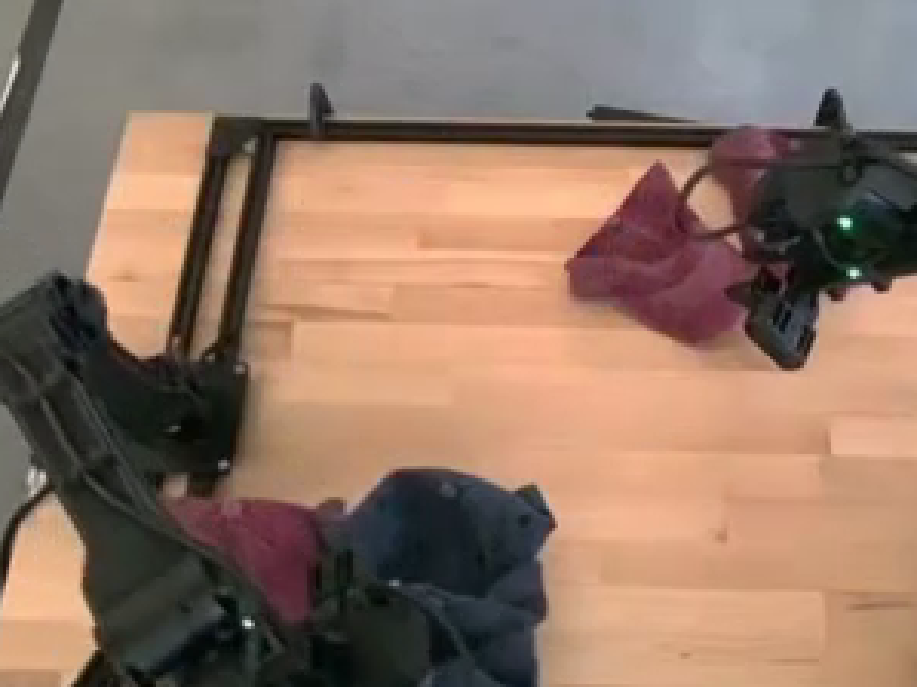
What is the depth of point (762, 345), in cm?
71.5
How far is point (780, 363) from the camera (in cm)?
72.5
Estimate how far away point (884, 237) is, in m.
0.641
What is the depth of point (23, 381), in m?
0.591
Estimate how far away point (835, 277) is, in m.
0.721
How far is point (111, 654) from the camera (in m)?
0.520
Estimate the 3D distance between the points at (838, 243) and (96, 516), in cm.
50.5
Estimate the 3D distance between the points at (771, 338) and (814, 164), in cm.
13.4
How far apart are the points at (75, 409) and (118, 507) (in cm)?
7.0
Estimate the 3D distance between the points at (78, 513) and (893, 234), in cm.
52.4
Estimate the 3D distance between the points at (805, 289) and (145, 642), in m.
0.489
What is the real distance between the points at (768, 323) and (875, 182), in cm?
13.7
